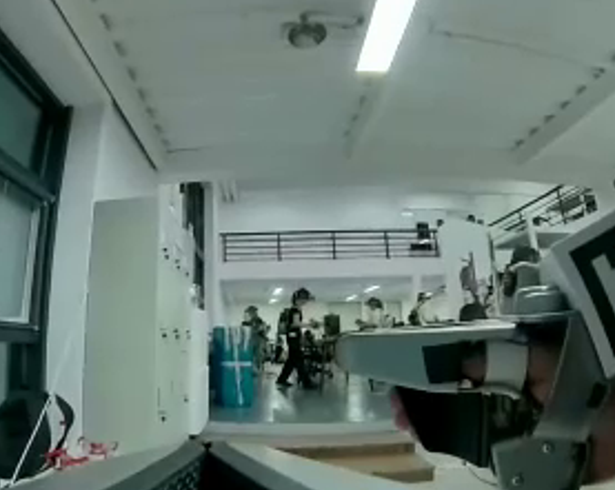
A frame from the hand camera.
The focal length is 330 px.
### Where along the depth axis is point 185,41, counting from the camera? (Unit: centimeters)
186.5 centimeters

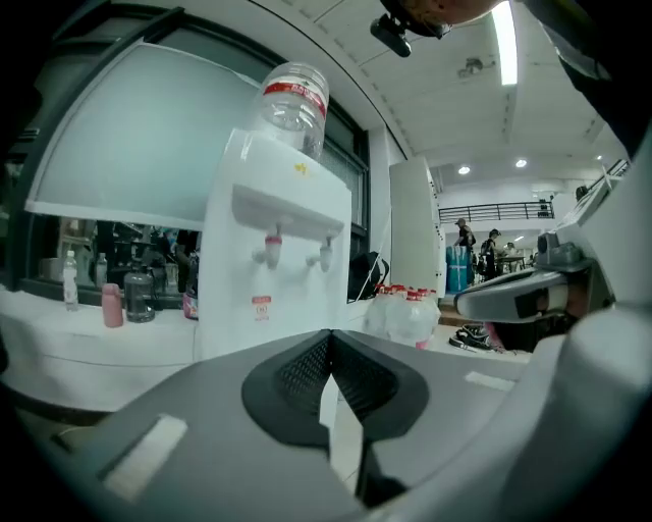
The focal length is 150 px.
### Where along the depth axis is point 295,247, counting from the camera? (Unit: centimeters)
29.6 centimeters

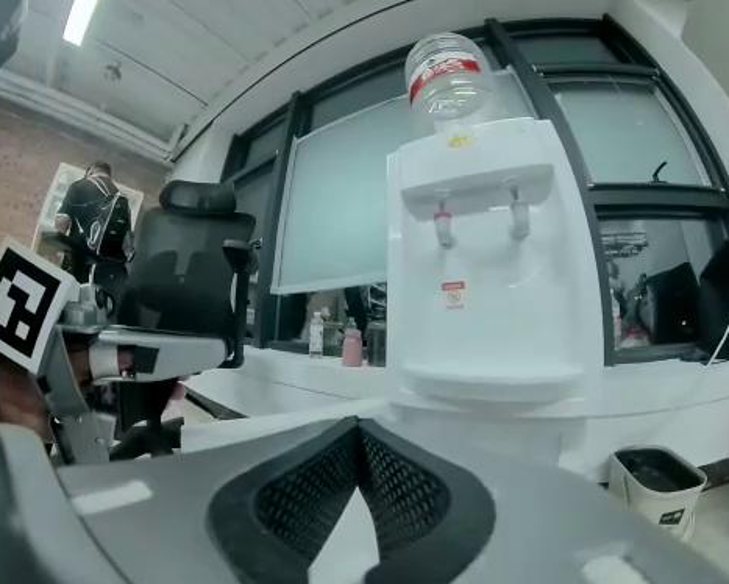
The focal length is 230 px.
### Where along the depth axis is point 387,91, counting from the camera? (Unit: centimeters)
142.7 centimeters

